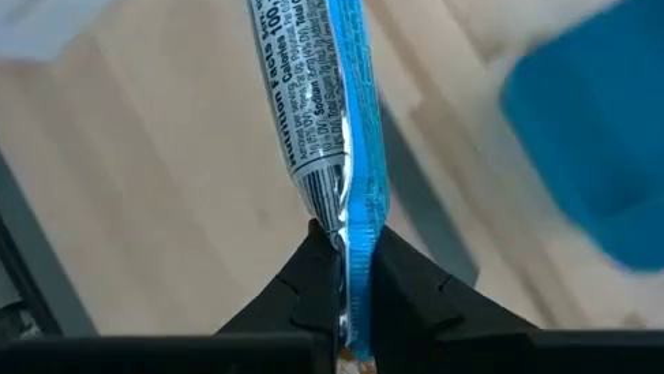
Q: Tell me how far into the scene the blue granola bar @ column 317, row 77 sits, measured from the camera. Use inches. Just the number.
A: 3.5
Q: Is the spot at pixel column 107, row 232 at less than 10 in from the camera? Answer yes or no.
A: no
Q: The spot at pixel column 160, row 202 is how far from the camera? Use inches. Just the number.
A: 12.7
